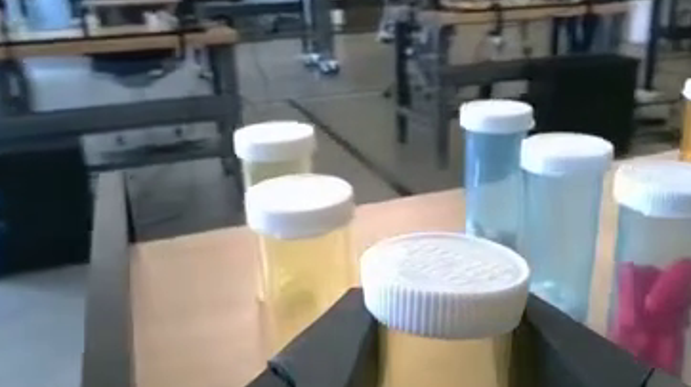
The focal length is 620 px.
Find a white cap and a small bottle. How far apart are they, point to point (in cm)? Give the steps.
White cap: pixel (447, 281), depth ≈ 9.3 cm
Small bottle: pixel (667, 189), depth ≈ 15.2 cm
Gap in the image plane ≈ 6.1 cm
Depth gap = 15.2 - 9.3 = 5.9 cm
Total distance = sqrt(gap in the image plane^2 + depth gap^2) = sqrt(6.1^2 + 5.9^2) = 8.5 cm
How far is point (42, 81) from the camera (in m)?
2.868
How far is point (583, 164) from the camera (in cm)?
18.0
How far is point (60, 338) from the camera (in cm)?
200.4
